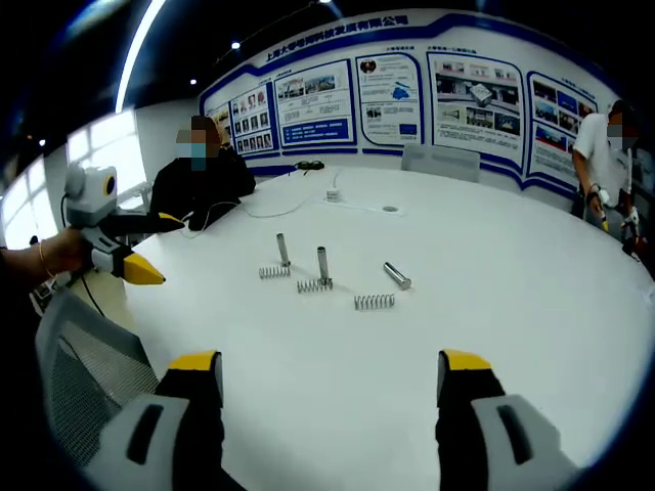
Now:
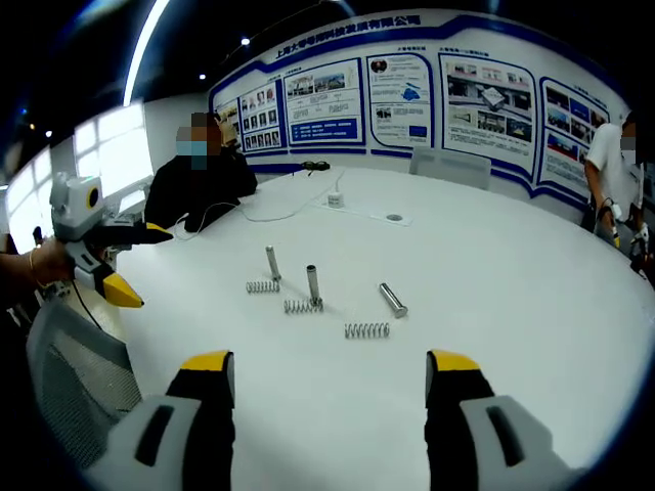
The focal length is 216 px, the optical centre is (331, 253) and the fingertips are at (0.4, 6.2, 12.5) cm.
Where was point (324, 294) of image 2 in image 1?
[332, 274]
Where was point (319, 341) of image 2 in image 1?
[329, 316]
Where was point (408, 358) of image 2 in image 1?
[413, 333]
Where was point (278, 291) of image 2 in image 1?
[289, 274]
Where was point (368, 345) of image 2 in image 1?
[376, 316]
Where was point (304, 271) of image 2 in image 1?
[315, 252]
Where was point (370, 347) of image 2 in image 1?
[378, 318]
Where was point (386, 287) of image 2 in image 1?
[389, 265]
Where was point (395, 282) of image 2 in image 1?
[397, 261]
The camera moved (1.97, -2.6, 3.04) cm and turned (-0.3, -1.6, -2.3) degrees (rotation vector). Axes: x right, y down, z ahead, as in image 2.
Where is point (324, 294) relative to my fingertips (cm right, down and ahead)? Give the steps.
Same point in image 1: (332, 274)
Lens distortion: small
With the camera's turn undone = (332, 274) rotated by (0.3, 1.6, 2.3) degrees = (337, 273)
Parallax in y = 273 - 294 = -21 px
Pixels from centre = 273 - 253 = 20 px
Depth = (focal length * move down - pixels from centre * move ahead) / parallax = (216 * (-2.6) - 20 * 3.04) / (-21) = (-561.6 - 60.8) / (-21) = -622.4 / (-21) = 29.6 cm
Right of the camera = (x - centre x) * depth / focal length = (324 - 331) * 29.6 / 216 = -1.0 cm
Down from the camera = (y - centre y) * depth / focal length = (294 - 253) * 29.6 / 216 = 5.6 cm
Offset = (right, down, depth) - fingertips = (-1.0, 5.6, 29.6) - (0.4, 6.2, 12.5) = (-1.4, -0.6, 17.1) cm
If I closed now, would that point be between the fingertips? no
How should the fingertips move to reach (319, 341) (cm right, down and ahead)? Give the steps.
Same point in image 1: (329, 316)
Lens distortion: too large to triangulate
Depth by eye ≈ 23.3 cm
Right of the camera ≈ -1.3 cm
Down from the camera ≈ 10.1 cm
Offset = (right, down, depth) - fingertips = (-1.3, 10.1, 23.3) - (0.4, 6.2, 12.5) = (-1.7, 3.9, 10.8) cm
If I closed now, would that point be between the fingertips? no
